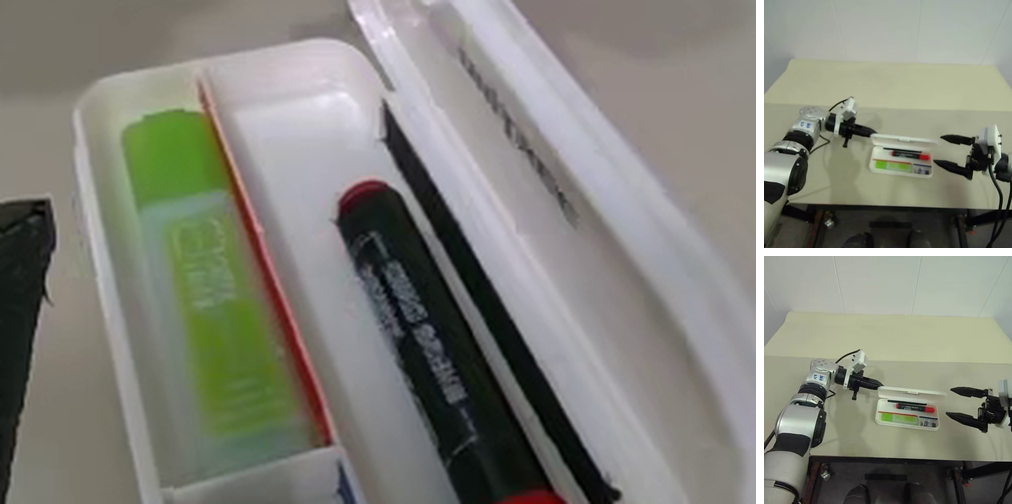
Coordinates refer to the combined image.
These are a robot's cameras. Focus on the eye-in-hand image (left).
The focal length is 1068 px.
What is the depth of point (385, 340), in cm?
25.2
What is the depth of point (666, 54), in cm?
34.1
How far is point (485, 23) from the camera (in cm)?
20.3
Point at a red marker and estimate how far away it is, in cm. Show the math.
Pixel: (469, 401)
Edges: (440, 456), (517, 420)
Span in pixels = √((517 - 440)² + (456 - 420)²) = 85 px
Real span ≈ 1.7 cm
Depth = focal length · real span / span in pixels = 1068 · 1.7 / 85 = 21.4 cm
